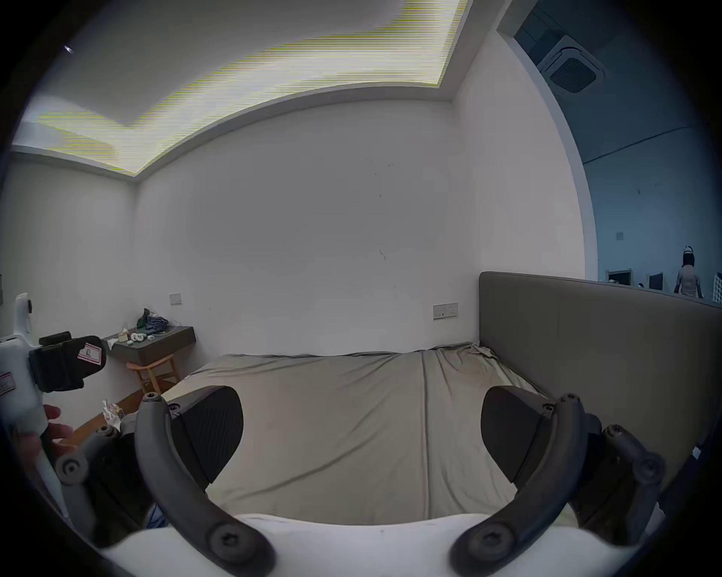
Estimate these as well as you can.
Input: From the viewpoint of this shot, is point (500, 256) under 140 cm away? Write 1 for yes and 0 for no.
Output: 1
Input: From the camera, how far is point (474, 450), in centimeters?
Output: 49.1
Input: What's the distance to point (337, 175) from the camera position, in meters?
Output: 1.277
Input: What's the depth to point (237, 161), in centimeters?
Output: 126.8
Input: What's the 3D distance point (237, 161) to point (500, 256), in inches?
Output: 76.4
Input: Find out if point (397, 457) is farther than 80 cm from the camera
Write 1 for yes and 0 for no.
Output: 0
